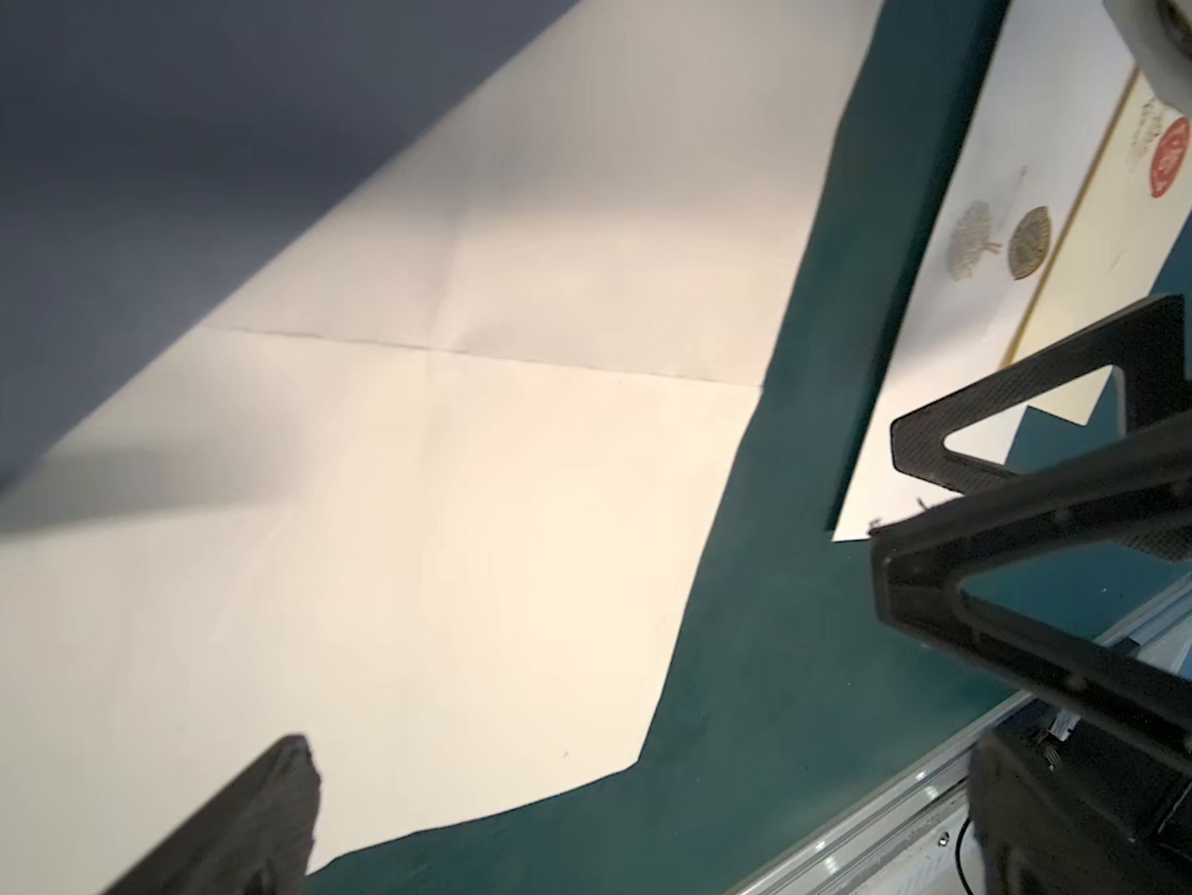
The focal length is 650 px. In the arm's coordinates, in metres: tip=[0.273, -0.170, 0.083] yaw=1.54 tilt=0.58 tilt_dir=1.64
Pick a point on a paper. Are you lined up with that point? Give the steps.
Paper: at (360, 536)
Spot straight below the gripper: (475, 488)
Offset right in the image ≈ -0.025 m
Offset up in the image ≈ -0.002 m
Image right, in the arm's axes = (cos(yaw), sin(yaw)) = (cos(1.54), sin(1.54)) = (0.031, 1.000)
Image up, in the arm's axes = (-sin(yaw), cos(yaw)) = (-1.000, 0.031)
Move = offset right × image right + offset up × image up = -0.025 × (0.031, 1.000) + (-0.002) × (-1.000, 0.031) = (0.001, -0.025) m
New position = tip + move = (0.273, -0.170) + (0.001, -0.025) = (0.274, -0.195) m
Length of the move = √(0.001² + (-0.025)²) = 0.025 m
Lined up (within 0.02 m)? 0.025 ≥ 0.02, so no
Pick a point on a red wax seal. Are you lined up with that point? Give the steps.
Red wax seal: at (1169, 157)
Spot straight below the gripper: (475, 488)
Offset right in the image ≈ 0.308 m
Offset up in the image ≈ 0.049 m
Image right, in the arm's axes = (cos(yaw), sin(yaw)) = (cos(1.54), sin(1.54)) = (0.031, 1.000)
Image up, in the arm's axes = (-sin(yaw), cos(yaw)) = (-1.000, 0.031)
Move = offset right × image right + offset up × image up = 0.308 × (0.031, 1.000) + 0.049 × (-1.000, 0.031) = (-0.039, 0.310) m
New position = tip + move = (0.273, -0.170) + (-0.039, 0.310) = (0.234, 0.140) m
Length of the move = √((-0.039)² + 0.310²) = 0.312 m
Lined up (within 0.02 m)? 0.312 ≥ 0.02, so no
